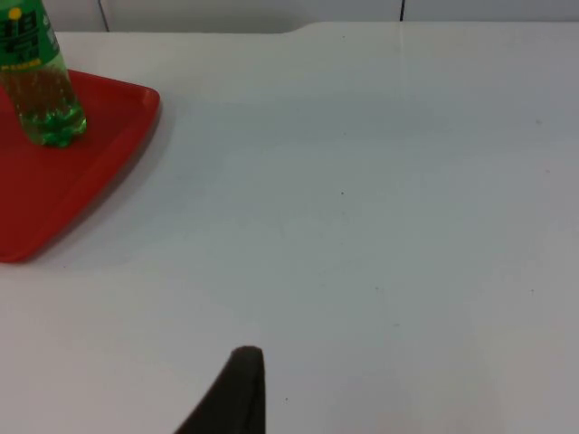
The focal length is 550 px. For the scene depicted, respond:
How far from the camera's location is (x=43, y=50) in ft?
1.674

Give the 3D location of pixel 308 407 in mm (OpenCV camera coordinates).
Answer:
(15, 125, 396)

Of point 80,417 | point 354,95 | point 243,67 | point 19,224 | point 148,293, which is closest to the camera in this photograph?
point 80,417

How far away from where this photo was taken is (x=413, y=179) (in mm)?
541

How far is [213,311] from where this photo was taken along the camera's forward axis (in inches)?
17.77

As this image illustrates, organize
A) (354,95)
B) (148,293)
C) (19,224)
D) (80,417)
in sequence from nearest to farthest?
1. (80,417)
2. (148,293)
3. (19,224)
4. (354,95)

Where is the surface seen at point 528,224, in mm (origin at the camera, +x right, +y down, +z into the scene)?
(215, -7, 499)

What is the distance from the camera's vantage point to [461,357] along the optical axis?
0.416 m

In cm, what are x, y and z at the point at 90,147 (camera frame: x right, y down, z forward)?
(-20.8, -8.9, 58.1)

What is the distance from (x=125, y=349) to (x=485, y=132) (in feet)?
1.360

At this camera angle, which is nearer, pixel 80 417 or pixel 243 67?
pixel 80 417

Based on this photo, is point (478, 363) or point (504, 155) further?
point (504, 155)

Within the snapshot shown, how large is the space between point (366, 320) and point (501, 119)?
295 mm

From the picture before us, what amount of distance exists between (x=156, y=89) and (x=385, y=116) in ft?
0.883

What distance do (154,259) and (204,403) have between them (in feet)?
1.359

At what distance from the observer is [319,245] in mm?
491

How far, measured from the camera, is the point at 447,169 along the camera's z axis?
0.548 m

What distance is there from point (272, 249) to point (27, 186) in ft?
0.840

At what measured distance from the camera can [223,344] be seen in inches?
16.98

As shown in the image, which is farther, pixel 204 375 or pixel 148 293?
pixel 148 293

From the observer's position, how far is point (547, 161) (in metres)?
0.550

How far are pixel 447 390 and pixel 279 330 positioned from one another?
0.434 feet

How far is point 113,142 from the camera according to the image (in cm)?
57.8
